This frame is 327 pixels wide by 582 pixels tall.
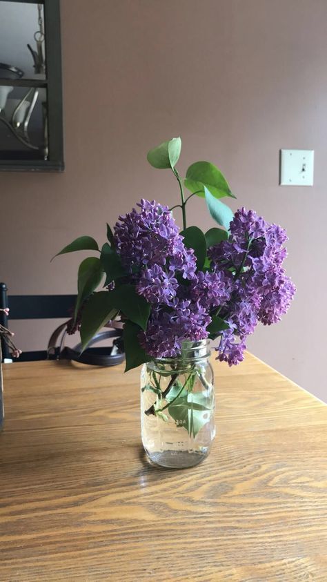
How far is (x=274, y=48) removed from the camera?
1459mm

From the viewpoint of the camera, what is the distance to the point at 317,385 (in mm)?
1629

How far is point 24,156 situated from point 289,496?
46.0 inches

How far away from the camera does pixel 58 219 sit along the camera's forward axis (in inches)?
54.7

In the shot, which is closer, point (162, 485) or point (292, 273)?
point (162, 485)

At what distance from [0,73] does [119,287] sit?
1.09 meters

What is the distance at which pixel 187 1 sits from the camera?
1385 mm

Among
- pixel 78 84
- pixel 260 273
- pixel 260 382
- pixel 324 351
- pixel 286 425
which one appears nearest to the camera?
pixel 260 273

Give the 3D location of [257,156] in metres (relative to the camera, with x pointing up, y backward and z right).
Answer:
(0.43, -1.49, 0.30)

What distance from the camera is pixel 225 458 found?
55cm

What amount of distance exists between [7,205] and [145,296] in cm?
104

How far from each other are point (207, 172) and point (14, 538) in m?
0.43

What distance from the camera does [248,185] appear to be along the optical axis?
1.49 metres

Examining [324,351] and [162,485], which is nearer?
[162,485]

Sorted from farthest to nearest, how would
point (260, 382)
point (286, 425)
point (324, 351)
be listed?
point (324, 351)
point (260, 382)
point (286, 425)

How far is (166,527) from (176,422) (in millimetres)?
125

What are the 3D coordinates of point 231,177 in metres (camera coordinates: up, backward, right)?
(0.36, -1.48, 0.22)

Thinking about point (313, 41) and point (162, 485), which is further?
point (313, 41)

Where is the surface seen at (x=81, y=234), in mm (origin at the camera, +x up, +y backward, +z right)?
(171, -1405, -249)

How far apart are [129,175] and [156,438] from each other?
3.34ft

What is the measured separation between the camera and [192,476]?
0.51 meters

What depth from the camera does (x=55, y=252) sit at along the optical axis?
4.61 feet

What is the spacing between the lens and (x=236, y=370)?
2.82ft
